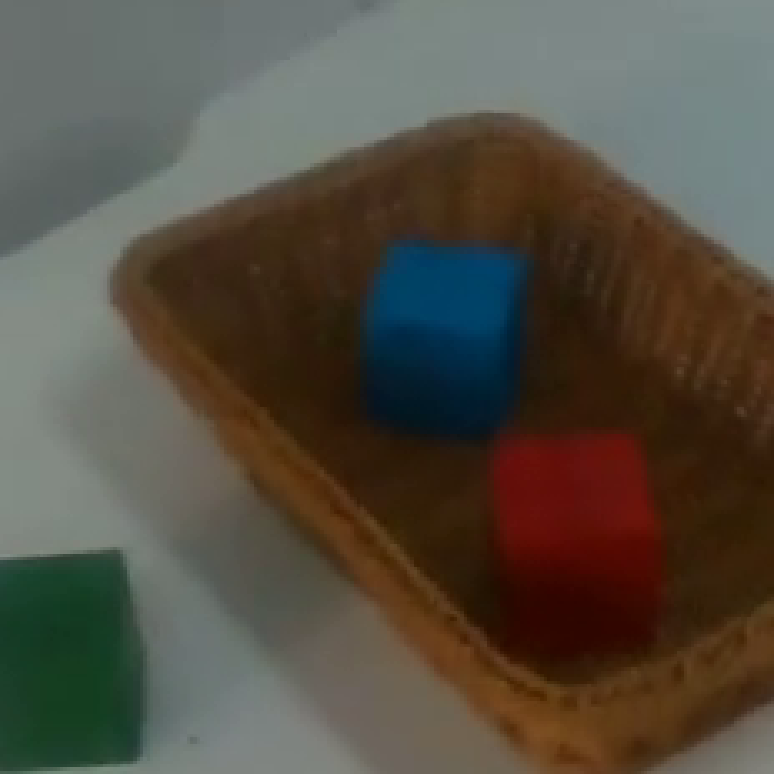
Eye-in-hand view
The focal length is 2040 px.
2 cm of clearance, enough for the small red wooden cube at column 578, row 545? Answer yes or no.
no
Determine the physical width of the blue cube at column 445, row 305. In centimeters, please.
5.6
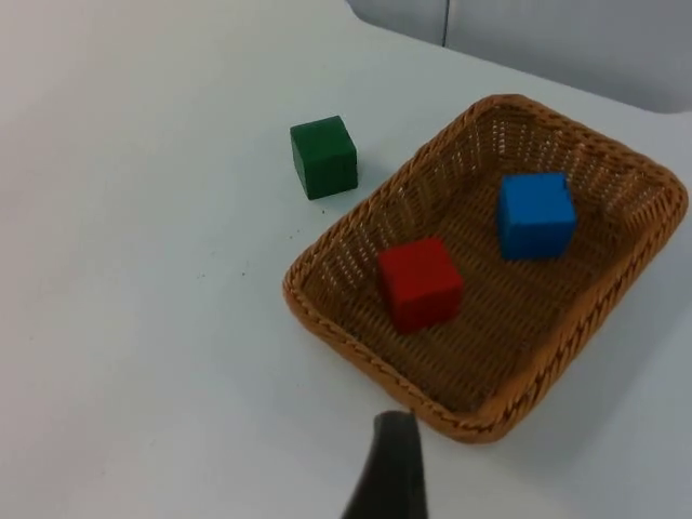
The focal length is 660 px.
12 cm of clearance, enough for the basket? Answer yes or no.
no
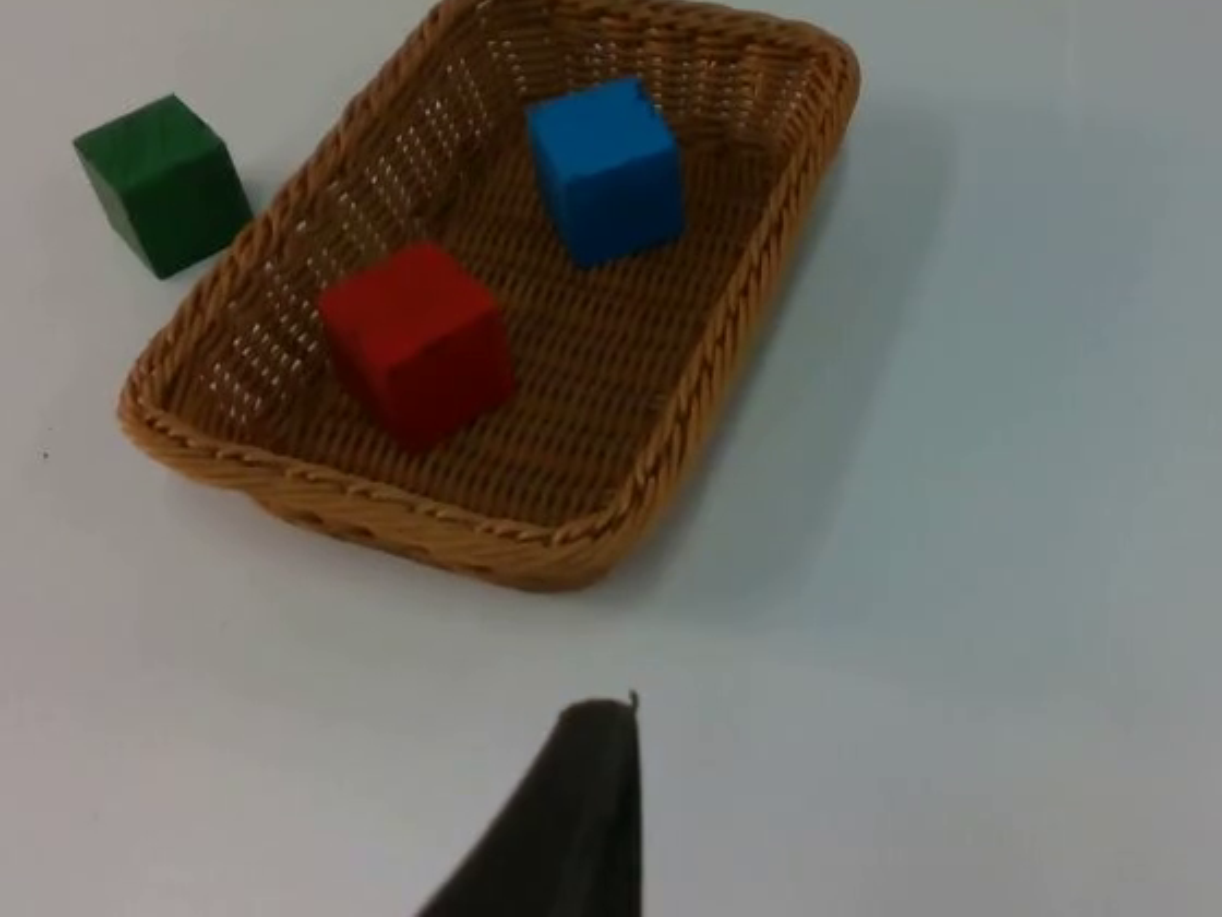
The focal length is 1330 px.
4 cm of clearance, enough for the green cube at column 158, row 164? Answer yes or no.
no
